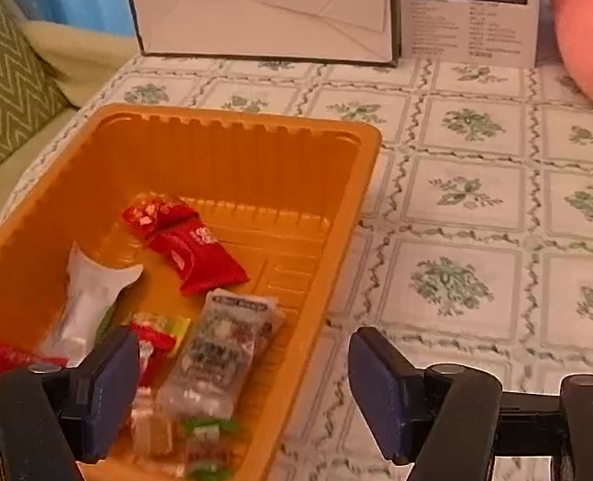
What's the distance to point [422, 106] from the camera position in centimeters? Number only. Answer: 53.1
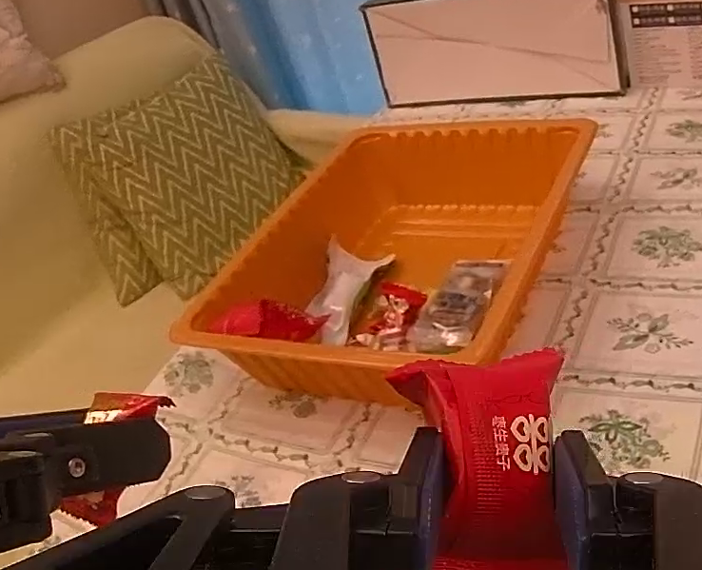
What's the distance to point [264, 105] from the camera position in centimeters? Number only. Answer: 161.5
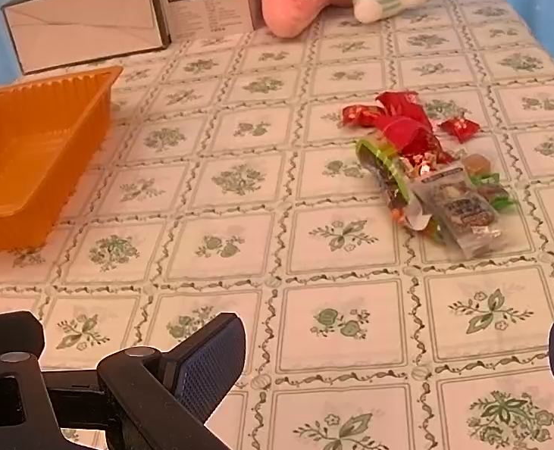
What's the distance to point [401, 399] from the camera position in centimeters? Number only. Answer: 32.5
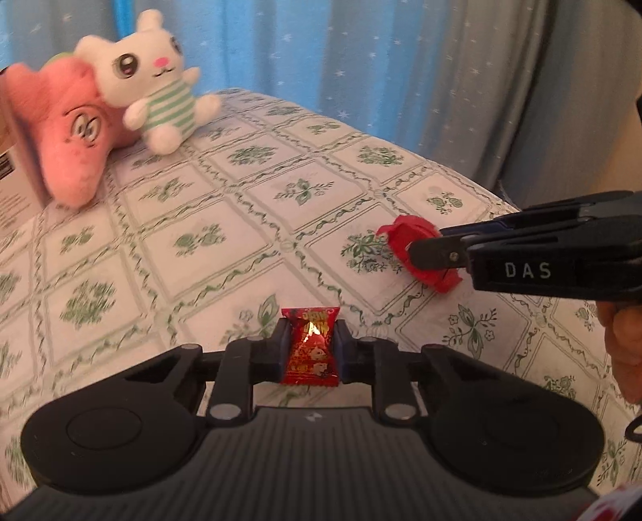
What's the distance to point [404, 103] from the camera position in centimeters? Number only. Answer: 80.8
